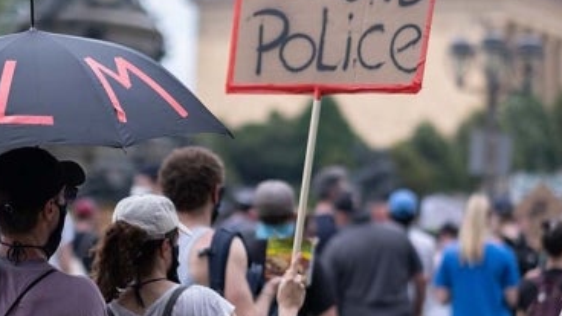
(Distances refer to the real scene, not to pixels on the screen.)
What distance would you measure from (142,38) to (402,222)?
35.3 feet

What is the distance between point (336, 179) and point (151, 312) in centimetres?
710

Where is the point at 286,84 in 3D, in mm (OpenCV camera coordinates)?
(18, -241, 5304)

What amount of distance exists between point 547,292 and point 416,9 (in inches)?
136

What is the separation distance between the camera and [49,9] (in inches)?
871

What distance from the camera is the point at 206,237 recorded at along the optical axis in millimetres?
6135

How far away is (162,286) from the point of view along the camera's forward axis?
469 centimetres

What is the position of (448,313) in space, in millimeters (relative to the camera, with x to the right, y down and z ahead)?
(1272, 1185, 12336)

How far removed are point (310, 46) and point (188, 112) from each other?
57 centimetres

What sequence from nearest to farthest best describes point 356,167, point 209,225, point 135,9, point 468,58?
1. point 209,225
2. point 135,9
3. point 468,58
4. point 356,167

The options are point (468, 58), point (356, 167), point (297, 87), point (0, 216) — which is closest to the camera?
point (0, 216)

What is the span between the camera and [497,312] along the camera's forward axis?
404 inches

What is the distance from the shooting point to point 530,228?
15467 millimetres

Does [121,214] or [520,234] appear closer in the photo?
[121,214]

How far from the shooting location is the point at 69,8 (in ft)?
72.0

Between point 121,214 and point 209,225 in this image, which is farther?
point 209,225

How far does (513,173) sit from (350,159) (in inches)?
325

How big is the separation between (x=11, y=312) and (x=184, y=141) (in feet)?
59.4

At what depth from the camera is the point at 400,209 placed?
11426 millimetres

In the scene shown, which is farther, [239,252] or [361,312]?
[361,312]

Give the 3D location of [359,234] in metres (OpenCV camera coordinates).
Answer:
(0.51, 0.49, 10.47)

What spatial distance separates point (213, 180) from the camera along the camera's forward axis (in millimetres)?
6177

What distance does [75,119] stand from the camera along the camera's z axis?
4584 millimetres
